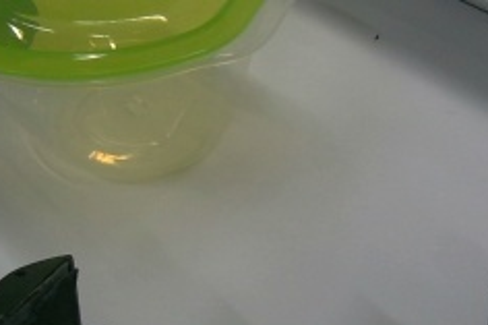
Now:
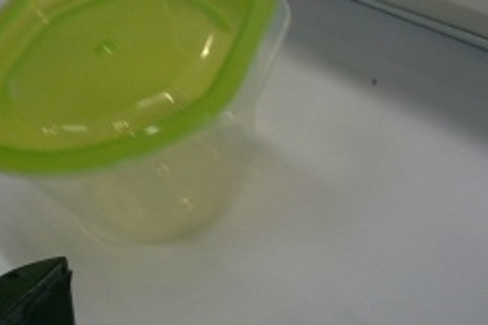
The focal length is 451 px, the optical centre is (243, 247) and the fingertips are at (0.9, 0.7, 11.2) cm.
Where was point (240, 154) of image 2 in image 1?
[230, 98]
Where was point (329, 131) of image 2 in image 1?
[327, 81]
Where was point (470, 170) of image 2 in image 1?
[473, 134]
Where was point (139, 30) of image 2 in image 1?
out of view
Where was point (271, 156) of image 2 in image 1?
[264, 101]
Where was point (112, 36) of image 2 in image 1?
out of view
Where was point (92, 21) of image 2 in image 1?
out of view
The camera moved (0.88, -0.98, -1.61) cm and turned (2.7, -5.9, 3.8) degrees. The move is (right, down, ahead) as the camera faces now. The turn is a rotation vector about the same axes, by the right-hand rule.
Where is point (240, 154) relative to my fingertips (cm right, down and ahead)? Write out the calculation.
In image 1: (230, 98)
Lens distortion: small
With the camera's turn undone = (230, 98) rotated by (-2.7, 5.9, -3.8) degrees = (267, 121)
Disparity in y = 121 - 154 = -33 px
Pixels from centre = 121 - 247 = -126 px
Depth = (focal length * move down - pixels from centre * move ahead) / disparity = (451 * (-0.98) - (-126) * (-1.61)) / (-33) = (-441.98 - 202.86) / (-33) = -644.84 / (-33) = 19.5 cm
Right of the camera = (x - centre x) * depth / focal length = (240 - 243) * 19.5 / 451 = -0.1 cm
Down from the camera = (y - centre y) * depth / focal length = (154 - 247) * 19.5 / 451 = -4.0 cm
From the fingertips = (right, down, depth) - fingertips = (-0.1, -4.0, 19.5) - (0.9, 0.7, 11.2) = (-1.0, -4.7, 8.3) cm
Between the fingers? no
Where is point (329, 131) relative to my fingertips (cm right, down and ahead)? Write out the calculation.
In image 1: (327, 81)
Lens distortion: small
With the camera's turn undone = (327, 81) rotated by (-2.7, 5.9, -3.8) degrees = (364, 94)
Disparity in y = 94 - 131 = -37 px
Pixels from centre = 94 - 247 = -153 px
Depth = (focal length * move down - pixels from centre * move ahead) / disparity = (451 * (-0.98) - (-153) * (-1.61)) / (-37) = (-441.98 - 246.33) / (-37) = -688.31 / (-37) = 18.6 cm
Right of the camera = (x - centre x) * depth / focal length = (329 - 243) * 18.6 / 451 = 3.5 cm
Down from the camera = (y - centre y) * depth / focal length = (131 - 247) * 18.6 / 451 = -4.8 cm
From the fingertips = (right, down, depth) - fingertips = (3.5, -4.8, 18.6) - (0.9, 0.7, 11.2) = (2.6, -5.5, 7.4) cm
Between the fingers? no
